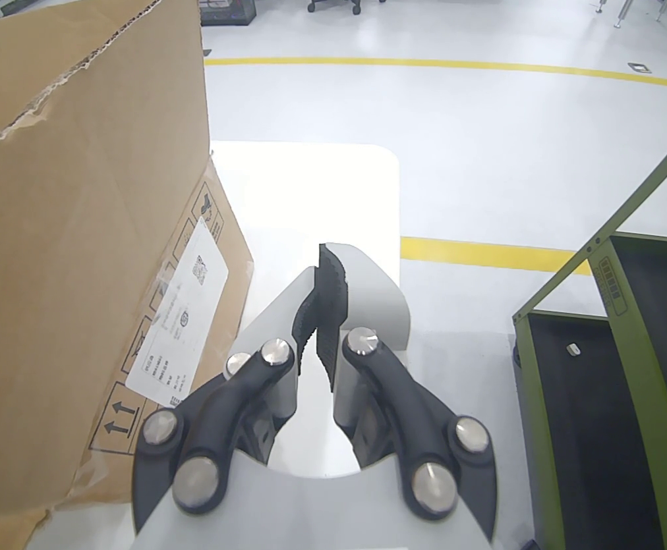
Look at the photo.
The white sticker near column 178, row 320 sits 8.6 inches from the camera.
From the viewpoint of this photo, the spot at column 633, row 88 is 69.1 inches away.
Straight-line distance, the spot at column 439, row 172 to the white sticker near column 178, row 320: 53.9 inches.
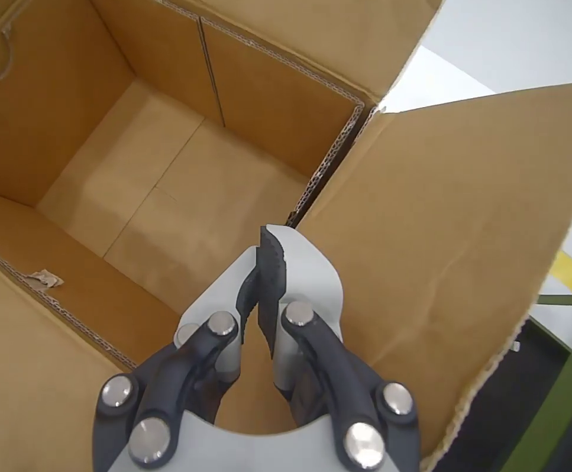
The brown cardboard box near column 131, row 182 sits 13.5 inches from the camera.
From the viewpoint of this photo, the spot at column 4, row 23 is 8.2 inches away.
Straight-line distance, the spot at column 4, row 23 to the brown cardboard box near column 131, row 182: 7.1 inches.
